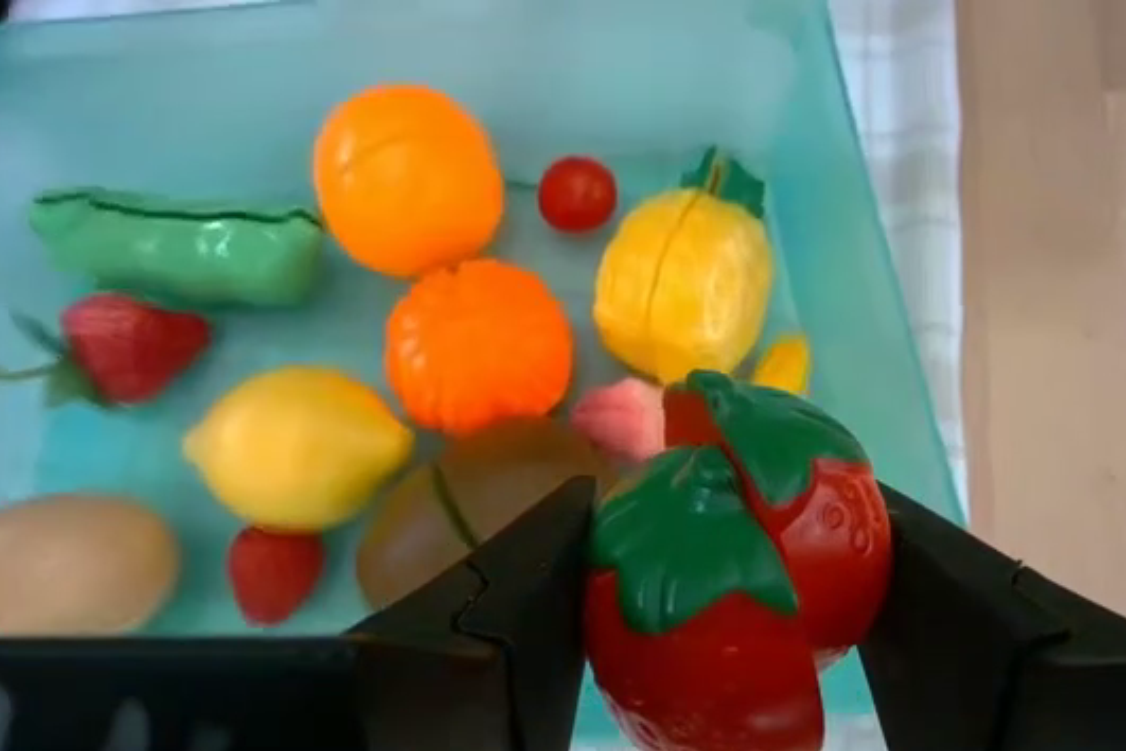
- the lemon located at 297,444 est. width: 4.5 cm
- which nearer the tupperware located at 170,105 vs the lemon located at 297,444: The lemon
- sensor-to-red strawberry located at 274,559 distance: 17.7 cm
